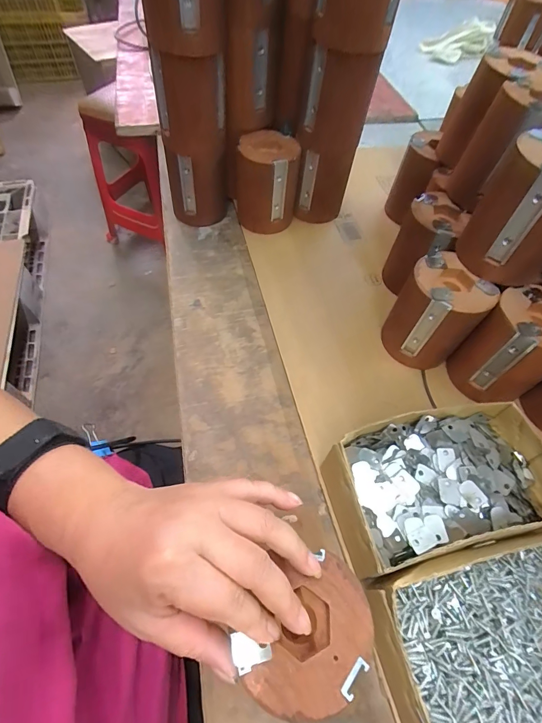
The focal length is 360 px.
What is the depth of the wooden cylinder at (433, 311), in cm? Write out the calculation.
Endpoints: (466, 269), (395, 360)
True span ~ 12.1 cm
Apparent span = sqrt((466 - 395)**2 + (360 - 269)**2) = 115 px
Depth = focal length * true span / apparent span = 360 * 12.1 / 115 = 37.9 cm
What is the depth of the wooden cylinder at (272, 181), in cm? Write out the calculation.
Endpoints: (269, 129), (267, 234)
True span ~ 14.3 cm
Apparent span = sqrt((269 - 267)**2 + (234 - 129)**2) = 105 px
Depth = focal length * true span / apparent span = 360 * 14.3 / 105 = 49.0 cm
